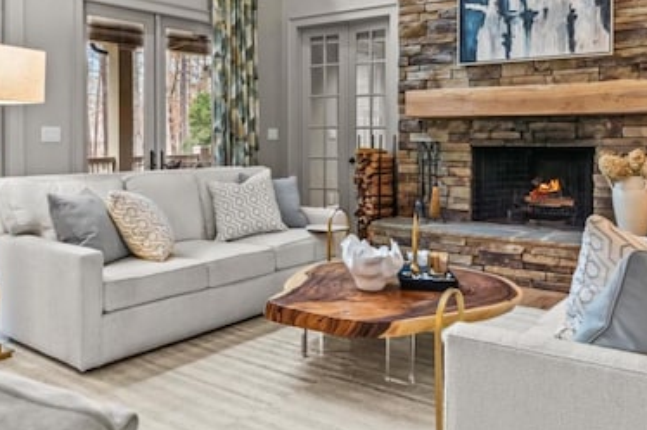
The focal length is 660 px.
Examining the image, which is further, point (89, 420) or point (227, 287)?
point (227, 287)

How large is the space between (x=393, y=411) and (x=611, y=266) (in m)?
1.18

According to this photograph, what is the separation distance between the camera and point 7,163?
457 centimetres

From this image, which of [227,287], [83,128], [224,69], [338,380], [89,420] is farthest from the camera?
[224,69]

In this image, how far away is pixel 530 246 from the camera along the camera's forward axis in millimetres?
4988

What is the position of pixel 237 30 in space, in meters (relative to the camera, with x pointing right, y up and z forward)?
(-0.83, 1.79, 6.21)

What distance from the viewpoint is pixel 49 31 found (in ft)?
15.6

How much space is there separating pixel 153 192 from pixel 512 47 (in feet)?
10.1

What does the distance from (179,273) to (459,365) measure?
6.60ft

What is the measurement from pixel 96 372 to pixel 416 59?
3.91 meters

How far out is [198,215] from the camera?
14.4ft

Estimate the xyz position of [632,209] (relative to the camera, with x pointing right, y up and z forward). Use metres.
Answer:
(2.08, 0.05, 4.68)

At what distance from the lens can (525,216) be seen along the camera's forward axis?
5.67 meters

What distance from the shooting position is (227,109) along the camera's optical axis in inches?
243

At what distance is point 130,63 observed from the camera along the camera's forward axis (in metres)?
5.53

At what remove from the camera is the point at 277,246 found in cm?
424

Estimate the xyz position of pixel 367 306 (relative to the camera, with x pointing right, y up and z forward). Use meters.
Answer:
(0.18, -0.38, 2.78)

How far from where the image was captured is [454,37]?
5581 mm

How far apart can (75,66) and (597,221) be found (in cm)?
427

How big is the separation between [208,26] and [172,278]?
344cm

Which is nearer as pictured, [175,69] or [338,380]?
[338,380]

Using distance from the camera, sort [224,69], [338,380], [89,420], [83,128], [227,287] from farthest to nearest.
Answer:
1. [224,69]
2. [83,128]
3. [227,287]
4. [338,380]
5. [89,420]

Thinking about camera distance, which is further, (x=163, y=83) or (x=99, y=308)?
(x=163, y=83)
